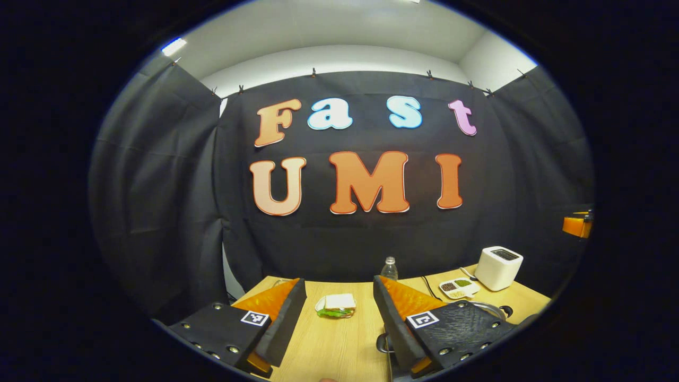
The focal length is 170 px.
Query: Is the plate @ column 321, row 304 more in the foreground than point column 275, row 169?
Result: yes
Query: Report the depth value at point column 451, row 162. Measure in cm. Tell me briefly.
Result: The camera is separated from point column 451, row 162 by 69 cm.
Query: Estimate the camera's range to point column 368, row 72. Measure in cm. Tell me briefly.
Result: The camera is separated from point column 368, row 72 by 71 cm.
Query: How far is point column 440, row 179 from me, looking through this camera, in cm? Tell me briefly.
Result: The depth of point column 440, row 179 is 70 cm.
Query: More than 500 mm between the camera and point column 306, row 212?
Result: yes
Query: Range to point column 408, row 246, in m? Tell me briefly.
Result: Point column 408, row 246 sits 0.73 m from the camera.
